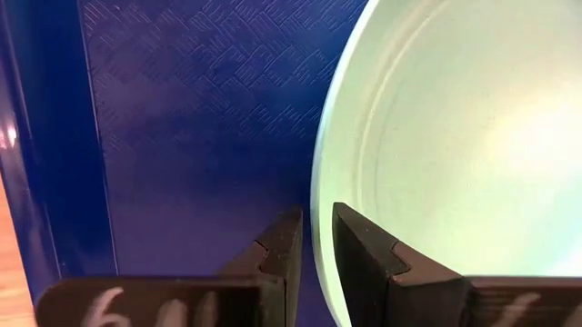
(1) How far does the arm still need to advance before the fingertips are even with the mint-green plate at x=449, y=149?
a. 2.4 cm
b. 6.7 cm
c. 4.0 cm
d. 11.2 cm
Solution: c.
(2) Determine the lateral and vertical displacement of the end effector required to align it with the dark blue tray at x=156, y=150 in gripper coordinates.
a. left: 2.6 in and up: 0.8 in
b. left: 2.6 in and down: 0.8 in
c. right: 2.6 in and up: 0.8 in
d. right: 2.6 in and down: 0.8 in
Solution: a.
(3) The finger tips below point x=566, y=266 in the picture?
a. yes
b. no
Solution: b.
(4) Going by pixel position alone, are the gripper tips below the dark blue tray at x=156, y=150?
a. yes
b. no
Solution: a.
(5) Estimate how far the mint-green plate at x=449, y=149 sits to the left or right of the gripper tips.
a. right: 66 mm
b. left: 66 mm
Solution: a.
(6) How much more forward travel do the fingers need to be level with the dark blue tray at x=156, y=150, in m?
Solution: 0.017 m.
